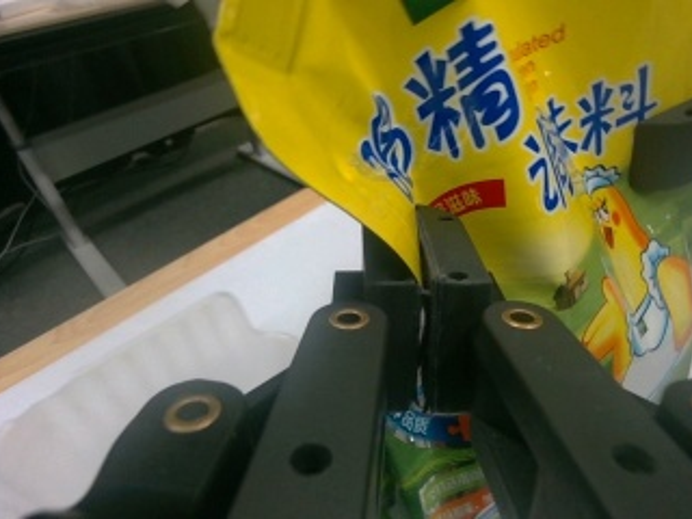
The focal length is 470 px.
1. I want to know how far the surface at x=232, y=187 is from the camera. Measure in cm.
190.5cm
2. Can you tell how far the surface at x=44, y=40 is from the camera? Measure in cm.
131.1cm
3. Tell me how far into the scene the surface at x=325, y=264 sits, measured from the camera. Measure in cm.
41.4cm
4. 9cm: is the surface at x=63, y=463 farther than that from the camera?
Yes
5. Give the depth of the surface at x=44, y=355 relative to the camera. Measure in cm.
39.1cm
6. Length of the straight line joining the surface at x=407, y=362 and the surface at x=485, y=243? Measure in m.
0.036m
